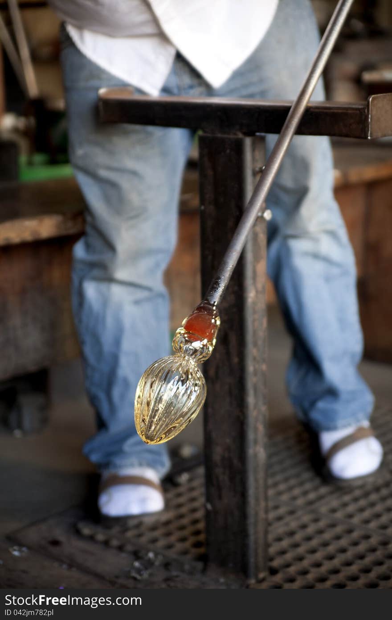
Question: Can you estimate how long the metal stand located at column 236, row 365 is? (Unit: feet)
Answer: 2.4ft.

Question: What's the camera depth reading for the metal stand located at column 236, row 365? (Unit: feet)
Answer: 6.9ft.

